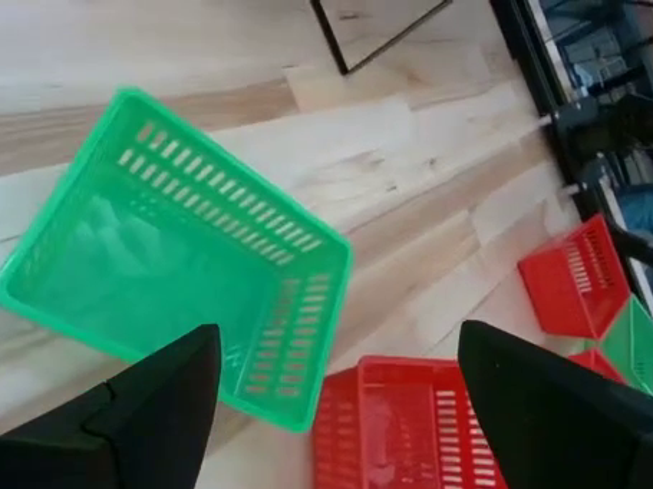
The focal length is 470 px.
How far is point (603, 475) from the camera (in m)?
0.062
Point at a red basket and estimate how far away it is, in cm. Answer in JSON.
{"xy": [405, 465], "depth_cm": 34.6}
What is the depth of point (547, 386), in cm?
7.3
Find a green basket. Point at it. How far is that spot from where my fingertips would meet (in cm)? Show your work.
Where the fingertips would meet: at (340, 344), depth ≈ 11.0 cm
Green basket: at (170, 245), depth ≈ 26.9 cm
Ahead = object depth − fingertip depth = 26.9 − 11.0 = 15.9 cm
Right of the fingertips ≈ -8.4 cm
Down from the fingertips ≈ -2.9 cm
Distance = √(ahead² + right² + down²) = √(15.9² + (-8.4)² + (-2.9)²) = 18.2 cm
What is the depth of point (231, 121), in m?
0.318
